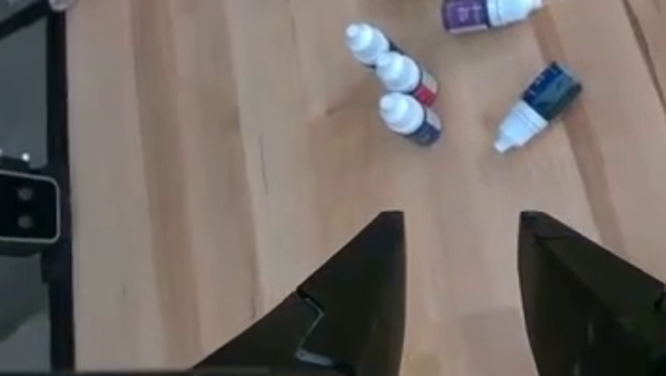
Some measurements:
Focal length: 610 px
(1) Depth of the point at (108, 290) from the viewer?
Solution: approx. 40.0 centimetres
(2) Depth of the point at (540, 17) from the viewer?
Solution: approx. 28.9 centimetres
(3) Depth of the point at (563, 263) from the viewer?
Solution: approx. 8.4 centimetres
